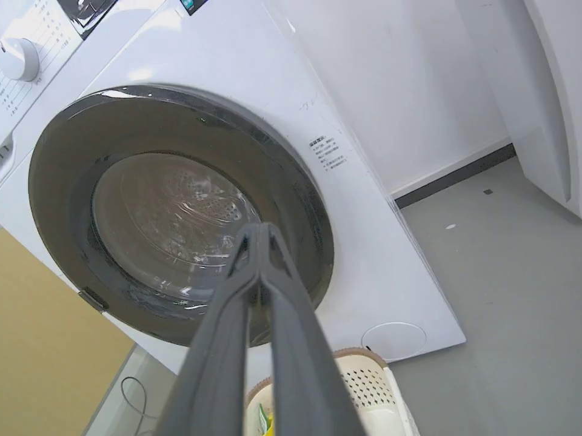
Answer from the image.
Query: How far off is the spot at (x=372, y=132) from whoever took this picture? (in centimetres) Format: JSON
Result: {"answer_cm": 87.4}
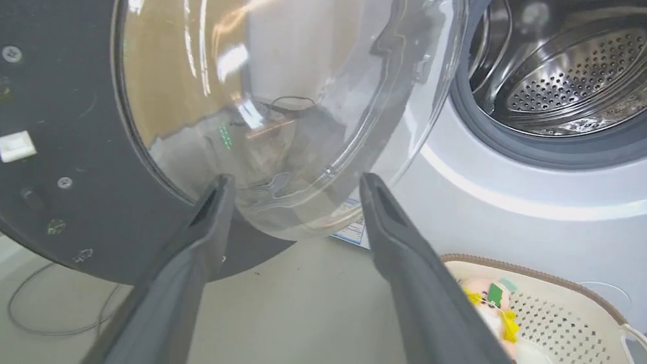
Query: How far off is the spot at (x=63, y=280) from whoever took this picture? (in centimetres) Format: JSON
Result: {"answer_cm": 62.1}
